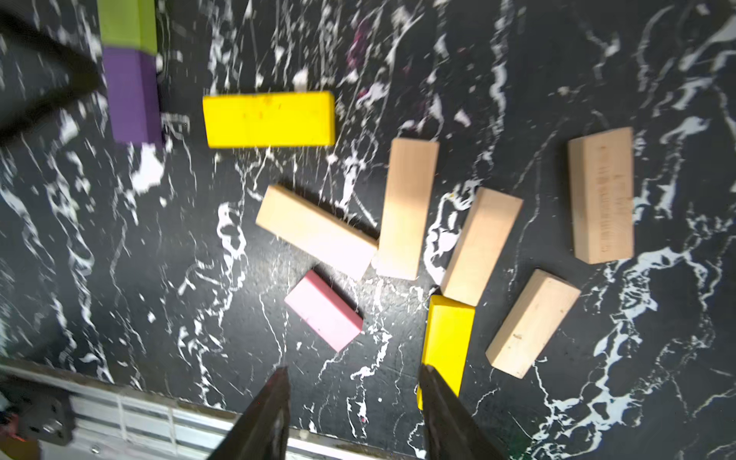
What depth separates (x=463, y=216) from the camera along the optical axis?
0.18 m

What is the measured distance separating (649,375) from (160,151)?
1.347 ft

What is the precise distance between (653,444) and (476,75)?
302 mm

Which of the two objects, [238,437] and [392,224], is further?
[392,224]

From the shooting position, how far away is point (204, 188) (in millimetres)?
208

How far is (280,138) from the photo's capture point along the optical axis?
17.6 cm

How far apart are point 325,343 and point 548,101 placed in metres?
0.23

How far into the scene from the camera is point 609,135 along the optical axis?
148mm

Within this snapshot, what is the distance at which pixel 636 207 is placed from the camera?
168 mm

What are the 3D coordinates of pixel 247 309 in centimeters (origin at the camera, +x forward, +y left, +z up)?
(23.0, 9.8, -6.3)

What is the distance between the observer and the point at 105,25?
170mm

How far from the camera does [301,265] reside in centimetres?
21.2

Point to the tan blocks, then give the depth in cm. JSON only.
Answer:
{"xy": [406, 206], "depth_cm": 17.4}

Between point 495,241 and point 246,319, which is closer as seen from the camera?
point 495,241

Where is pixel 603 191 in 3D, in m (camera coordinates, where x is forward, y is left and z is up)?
(0.155, -0.149, 0.023)

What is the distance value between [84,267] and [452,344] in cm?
33.7

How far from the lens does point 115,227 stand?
22.8 cm

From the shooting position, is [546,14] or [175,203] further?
[175,203]
